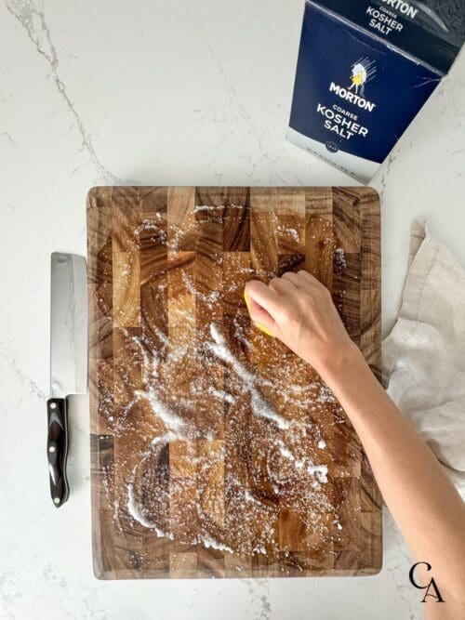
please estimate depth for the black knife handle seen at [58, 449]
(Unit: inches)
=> Roughly 41.9 inches
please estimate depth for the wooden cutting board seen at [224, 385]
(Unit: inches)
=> Roughly 41.6 inches
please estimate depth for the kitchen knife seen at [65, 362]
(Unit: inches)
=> Roughly 41.5 inches
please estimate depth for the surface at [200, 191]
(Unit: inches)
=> Roughly 41.4 inches
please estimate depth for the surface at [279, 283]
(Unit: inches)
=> Roughly 40.3 inches
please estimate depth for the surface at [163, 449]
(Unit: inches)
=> Roughly 41.7 inches
